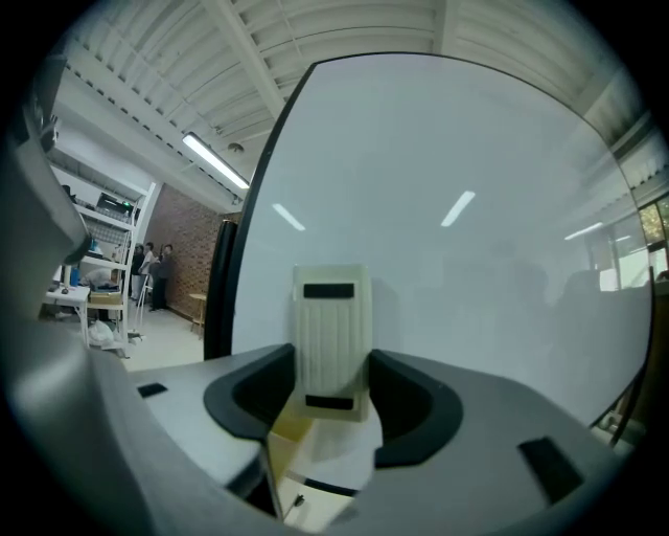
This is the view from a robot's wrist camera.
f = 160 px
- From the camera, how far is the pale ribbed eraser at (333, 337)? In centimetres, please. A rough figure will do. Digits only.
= 10
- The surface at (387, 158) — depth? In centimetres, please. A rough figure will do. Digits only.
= 15
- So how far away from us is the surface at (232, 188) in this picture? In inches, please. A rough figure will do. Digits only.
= 110
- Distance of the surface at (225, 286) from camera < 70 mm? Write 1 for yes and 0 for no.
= 0
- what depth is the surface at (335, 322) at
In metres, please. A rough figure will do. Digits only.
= 0.10
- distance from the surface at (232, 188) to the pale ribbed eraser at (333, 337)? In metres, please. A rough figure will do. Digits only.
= 3.78
